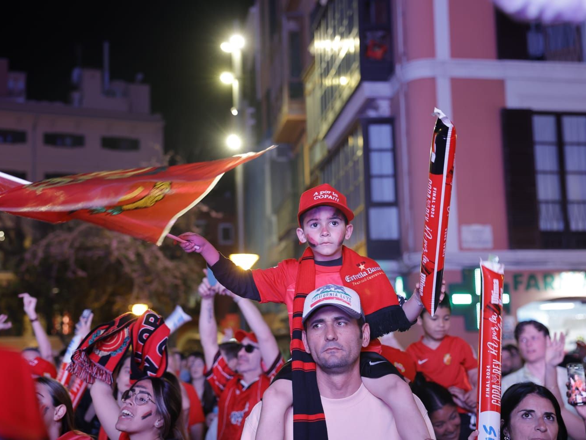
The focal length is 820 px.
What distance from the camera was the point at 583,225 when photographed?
1873 cm

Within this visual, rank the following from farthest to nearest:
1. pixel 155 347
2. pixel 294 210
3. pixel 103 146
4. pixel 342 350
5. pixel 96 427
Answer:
pixel 103 146
pixel 294 210
pixel 96 427
pixel 155 347
pixel 342 350

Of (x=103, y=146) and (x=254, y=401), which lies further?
(x=103, y=146)

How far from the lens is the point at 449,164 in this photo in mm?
4523

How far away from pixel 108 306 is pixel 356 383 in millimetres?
29327

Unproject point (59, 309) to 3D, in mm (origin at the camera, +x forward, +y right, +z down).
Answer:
(33034, -9384, 3607)

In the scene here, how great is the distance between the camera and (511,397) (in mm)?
5273

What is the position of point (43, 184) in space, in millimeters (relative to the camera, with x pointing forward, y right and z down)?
(5055, -1531, -220)

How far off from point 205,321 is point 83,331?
4.34 feet

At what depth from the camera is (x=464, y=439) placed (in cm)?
677

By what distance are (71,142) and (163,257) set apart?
22027 mm

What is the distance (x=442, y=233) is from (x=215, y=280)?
8.46 feet

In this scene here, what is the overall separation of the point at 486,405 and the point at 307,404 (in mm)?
1018

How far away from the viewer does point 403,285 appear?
18343mm

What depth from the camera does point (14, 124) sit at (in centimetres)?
4760

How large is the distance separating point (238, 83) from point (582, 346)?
12.9m

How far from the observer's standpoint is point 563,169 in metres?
18.9

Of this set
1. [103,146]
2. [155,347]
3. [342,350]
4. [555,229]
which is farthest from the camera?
[103,146]

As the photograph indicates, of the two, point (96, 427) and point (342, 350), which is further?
point (96, 427)

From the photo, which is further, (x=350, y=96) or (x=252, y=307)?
(x=350, y=96)

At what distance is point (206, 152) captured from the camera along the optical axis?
1345 inches

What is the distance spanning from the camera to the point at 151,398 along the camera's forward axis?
216 inches

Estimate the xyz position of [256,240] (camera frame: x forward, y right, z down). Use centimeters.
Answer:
(3613, -162, 88)
